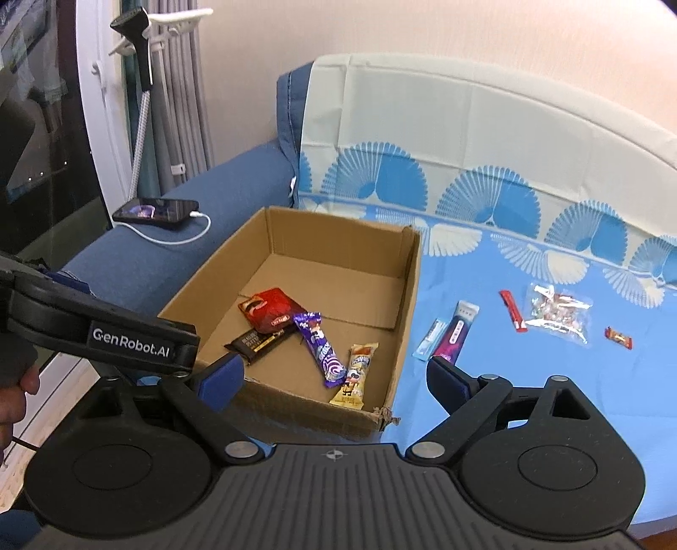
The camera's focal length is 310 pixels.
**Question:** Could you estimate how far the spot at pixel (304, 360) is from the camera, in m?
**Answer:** It's roughly 0.417 metres from the lens.

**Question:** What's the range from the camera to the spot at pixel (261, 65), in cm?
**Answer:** I'd say 83.7 centimetres.

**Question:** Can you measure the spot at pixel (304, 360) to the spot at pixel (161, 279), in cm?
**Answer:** They're about 23.7 centimetres apart.

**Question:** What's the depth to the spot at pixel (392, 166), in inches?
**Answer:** I'd estimate 28.5 inches.

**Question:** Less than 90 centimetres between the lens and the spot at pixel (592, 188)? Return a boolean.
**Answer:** True

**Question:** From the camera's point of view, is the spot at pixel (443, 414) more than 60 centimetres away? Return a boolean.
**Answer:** False

